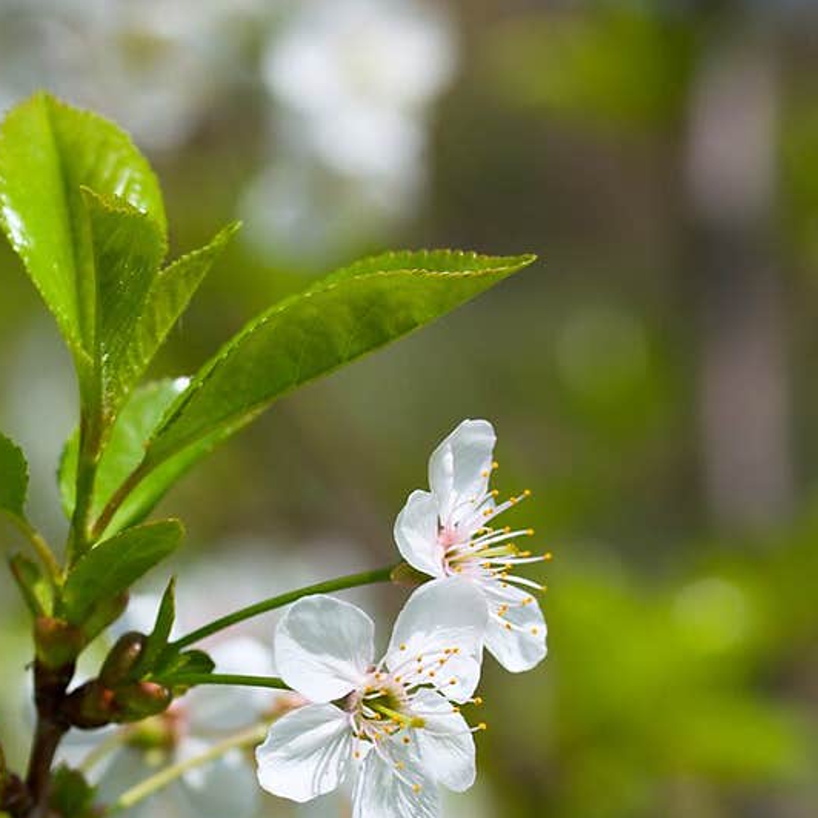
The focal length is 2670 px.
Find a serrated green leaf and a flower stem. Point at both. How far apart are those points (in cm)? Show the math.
Serrated green leaf: pixel (314, 345), depth ≈ 25.1 cm
Flower stem: pixel (286, 601), depth ≈ 25.5 cm
Offset in the image plane ≈ 2.4 cm
Depth offset = 25.5 - 25.1 = 0.4 cm
Straight-line distance = √(offset in the image plane² + depth offset²) = √(2.4² + 0.4²) = 2.4 cm
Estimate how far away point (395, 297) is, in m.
0.248
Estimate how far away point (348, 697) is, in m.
0.265
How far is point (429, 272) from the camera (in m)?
0.247
